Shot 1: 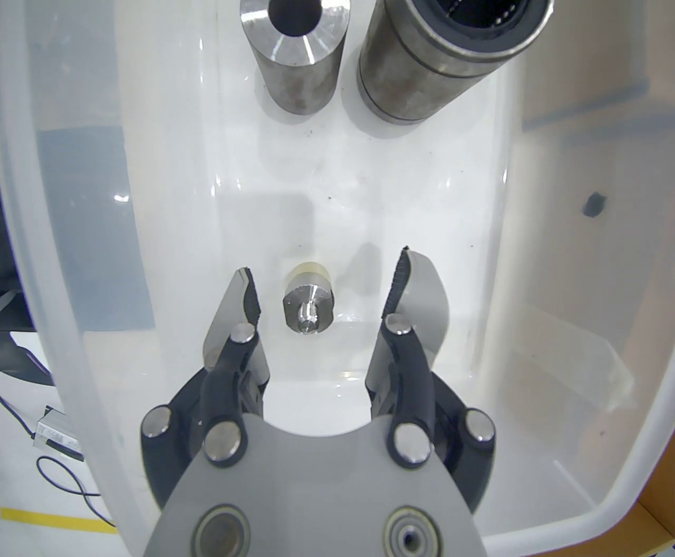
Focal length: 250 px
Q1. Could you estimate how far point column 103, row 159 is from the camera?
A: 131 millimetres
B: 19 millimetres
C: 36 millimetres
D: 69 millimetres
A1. A

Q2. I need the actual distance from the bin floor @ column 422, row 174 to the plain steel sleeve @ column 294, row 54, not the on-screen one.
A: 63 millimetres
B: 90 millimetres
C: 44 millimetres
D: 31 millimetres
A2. B

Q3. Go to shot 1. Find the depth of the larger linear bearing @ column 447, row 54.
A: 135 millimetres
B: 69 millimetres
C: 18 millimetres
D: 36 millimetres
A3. B

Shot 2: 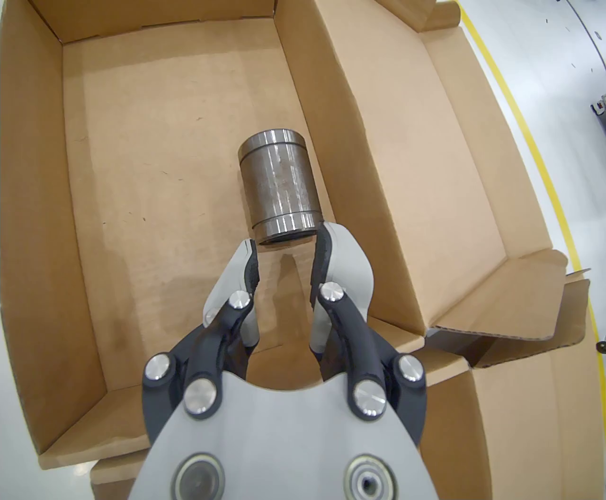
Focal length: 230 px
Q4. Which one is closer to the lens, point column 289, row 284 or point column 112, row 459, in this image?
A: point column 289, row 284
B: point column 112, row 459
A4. B

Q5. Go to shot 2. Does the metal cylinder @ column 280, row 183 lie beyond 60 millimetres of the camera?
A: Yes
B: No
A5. A

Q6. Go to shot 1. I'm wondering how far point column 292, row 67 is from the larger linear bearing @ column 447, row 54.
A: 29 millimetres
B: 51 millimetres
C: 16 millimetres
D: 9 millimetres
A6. B

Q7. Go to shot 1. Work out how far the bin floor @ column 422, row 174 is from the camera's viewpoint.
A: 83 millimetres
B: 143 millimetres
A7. B

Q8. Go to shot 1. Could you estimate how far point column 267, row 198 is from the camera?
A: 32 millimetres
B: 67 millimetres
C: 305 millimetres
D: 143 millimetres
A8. D

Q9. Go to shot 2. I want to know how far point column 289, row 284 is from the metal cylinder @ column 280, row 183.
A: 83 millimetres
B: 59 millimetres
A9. A

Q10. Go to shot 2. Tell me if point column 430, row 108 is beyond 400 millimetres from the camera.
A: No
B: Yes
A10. A

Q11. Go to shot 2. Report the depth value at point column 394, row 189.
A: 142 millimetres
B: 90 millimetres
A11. A

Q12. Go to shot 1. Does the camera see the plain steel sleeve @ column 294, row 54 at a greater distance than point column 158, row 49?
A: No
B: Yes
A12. A

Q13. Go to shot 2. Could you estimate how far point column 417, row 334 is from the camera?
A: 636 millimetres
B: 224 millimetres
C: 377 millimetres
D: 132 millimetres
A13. D

